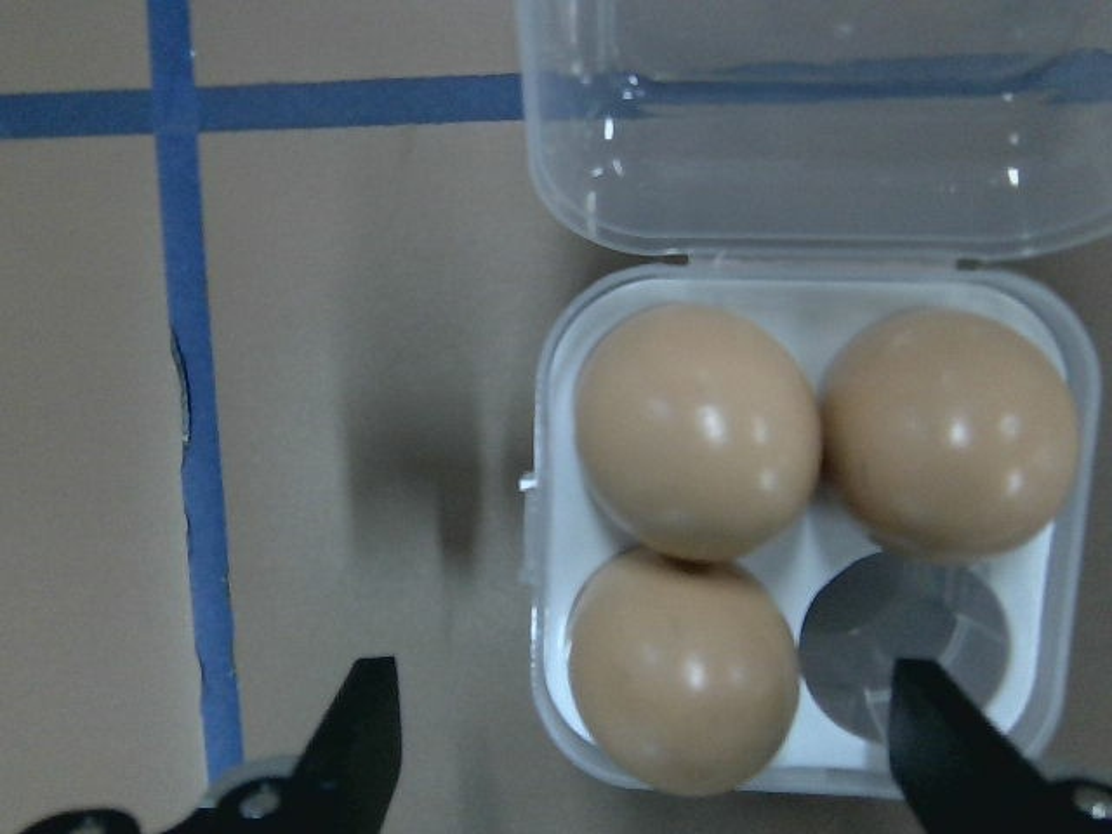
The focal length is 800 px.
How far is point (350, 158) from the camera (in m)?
0.184
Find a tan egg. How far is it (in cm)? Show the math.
Position in the image: (697, 412)
Edge pixels: (697, 306), (697, 558)
Size in pixels = 558 - 306 = 252 px
True size: about 4.2 cm
Distance = focal length * true size / size in pixels = 800 * 4.2 / 252 = 13.3 cm
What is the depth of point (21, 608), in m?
0.203
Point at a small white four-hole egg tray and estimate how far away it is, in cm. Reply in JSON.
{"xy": [808, 308], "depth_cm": 14.3}
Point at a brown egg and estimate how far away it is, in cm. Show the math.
Position in the image: (685, 673)
Edge pixels: (570, 672), (796, 672)
Size in pixels = 796 - 570 = 226 px
True size: about 3.9 cm
Distance = focal length * true size / size in pixels = 800 * 3.9 / 226 = 13.8 cm
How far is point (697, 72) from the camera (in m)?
0.173
